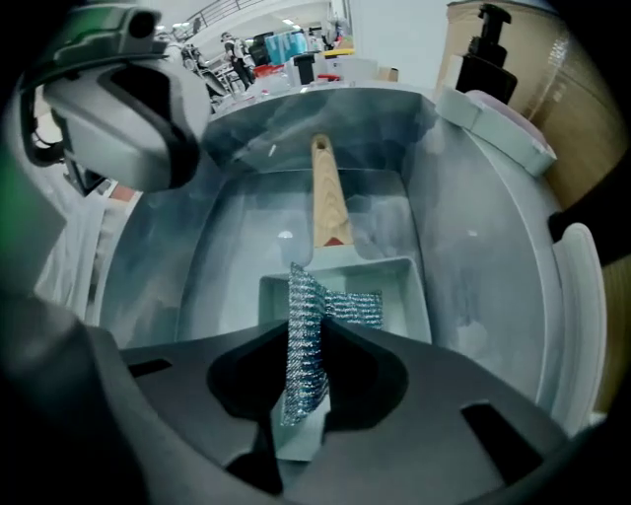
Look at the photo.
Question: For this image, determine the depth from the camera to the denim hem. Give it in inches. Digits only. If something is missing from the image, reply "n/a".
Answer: n/a

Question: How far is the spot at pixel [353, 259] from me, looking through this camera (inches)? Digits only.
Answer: 5.6

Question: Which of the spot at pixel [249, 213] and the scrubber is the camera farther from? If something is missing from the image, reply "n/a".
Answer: spot at pixel [249, 213]

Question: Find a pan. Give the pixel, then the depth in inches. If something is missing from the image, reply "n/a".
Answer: [400, 282], 6.1 inches

